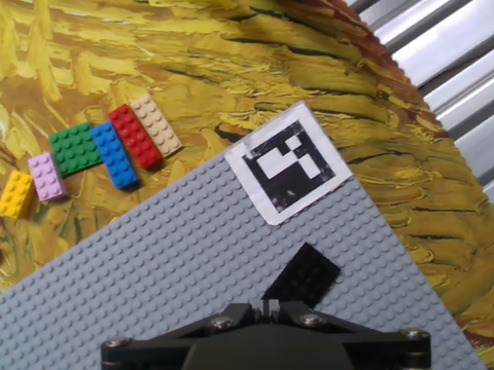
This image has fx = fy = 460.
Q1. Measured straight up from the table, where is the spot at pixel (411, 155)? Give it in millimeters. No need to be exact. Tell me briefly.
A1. Its height is 0 millimeters.

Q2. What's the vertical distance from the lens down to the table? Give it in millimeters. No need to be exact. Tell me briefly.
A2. The camera is at 336 millimeters.

